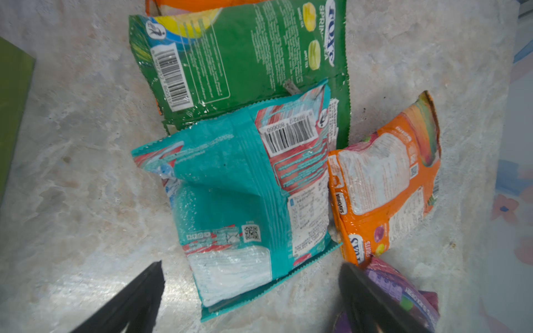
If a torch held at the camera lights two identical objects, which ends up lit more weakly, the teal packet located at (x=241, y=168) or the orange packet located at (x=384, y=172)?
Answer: the orange packet
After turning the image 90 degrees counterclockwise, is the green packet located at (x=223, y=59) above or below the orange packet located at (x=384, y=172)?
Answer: below
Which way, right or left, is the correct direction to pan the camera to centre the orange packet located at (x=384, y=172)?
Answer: right
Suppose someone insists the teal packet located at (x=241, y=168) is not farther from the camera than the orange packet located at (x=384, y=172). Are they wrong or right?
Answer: right
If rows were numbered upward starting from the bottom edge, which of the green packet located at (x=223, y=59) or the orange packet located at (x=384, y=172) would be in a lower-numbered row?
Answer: the orange packet
